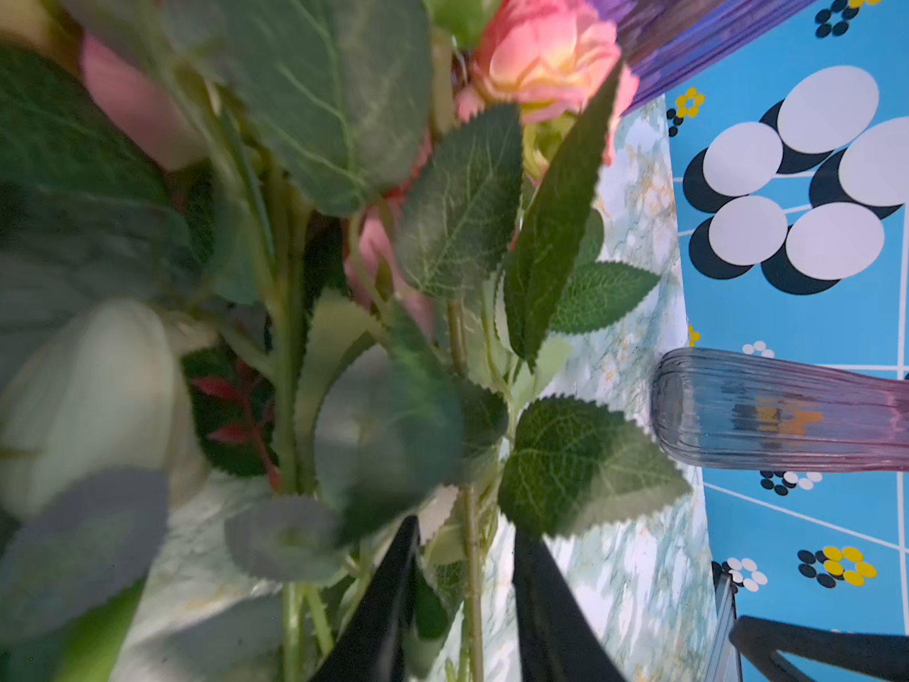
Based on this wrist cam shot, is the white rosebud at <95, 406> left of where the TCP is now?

Yep.

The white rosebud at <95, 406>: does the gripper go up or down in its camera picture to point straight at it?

Up.

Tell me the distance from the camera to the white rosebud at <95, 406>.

Approximately 6.8 centimeters.

